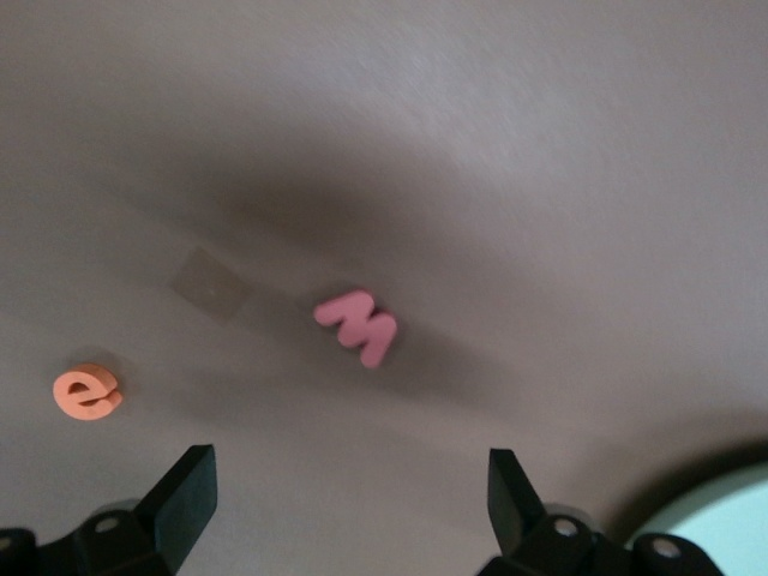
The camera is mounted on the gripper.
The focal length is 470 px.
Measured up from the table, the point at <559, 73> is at 0.0 in.
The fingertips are 2.1 in off the table.
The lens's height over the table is 7.6 in.
